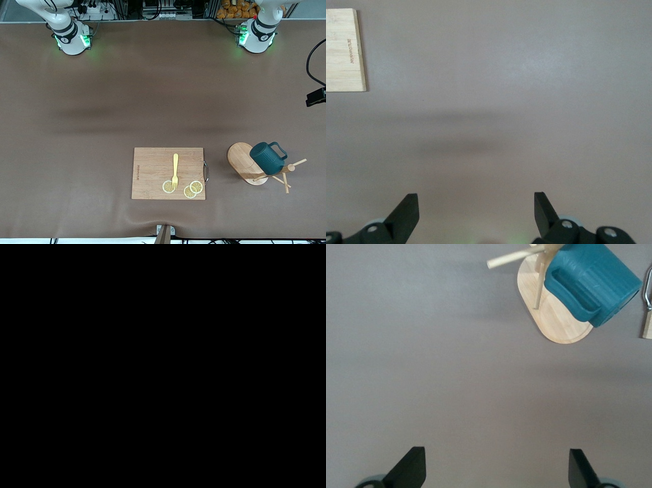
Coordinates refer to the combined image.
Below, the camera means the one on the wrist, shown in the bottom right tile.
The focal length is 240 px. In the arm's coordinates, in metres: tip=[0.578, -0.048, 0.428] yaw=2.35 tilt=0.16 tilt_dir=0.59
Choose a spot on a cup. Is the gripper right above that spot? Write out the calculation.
Cup: pixel (596, 277)
Spot straight below the gripper: (514, 353)
Gap right in the picture ≈ 0.105 m
Gap up in the picture ≈ 0.136 m
Picture right, in the arm's axes = (cos(yaw), sin(yaw)) = (cos(2.35), sin(2.35)) = (-0.703, 0.711)
Picture up, in the arm's axes = (-sin(yaw), cos(yaw)) = (-0.711, -0.703)
Move = gap right · picture right + gap up · picture up = 0.105 · (-0.703, 0.711) + 0.136 · (-0.711, -0.703) = (-0.171, -0.021) m
Goal = tip + move = (0.578, -0.048) + (-0.171, -0.021) = (0.407, -0.069) m
Distance to move = √((-0.171)² + (-0.021)²) = 0.172 m
Lined up (within 0.02 m)? 0.172 ≥ 0.02, so no
